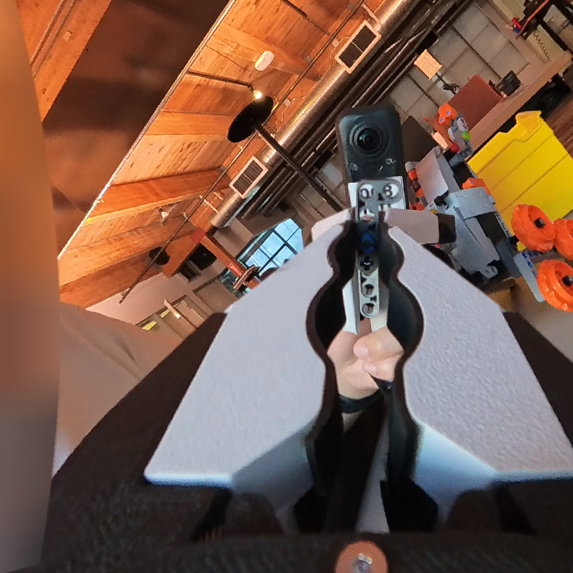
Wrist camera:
Between the surface at <473, 95> and the surface at <201, 65>, the more distant from the lens is the surface at <201, 65>.
Comparing the surface at <471, 404> and the surface at <358, 491>, the more distant object is the surface at <358, 491>.
The distance between the lens and the surface at <439, 295> is 9.5 cm.
The surface at <471, 404> and the surface at <358, 491> are 30.9 cm apart.
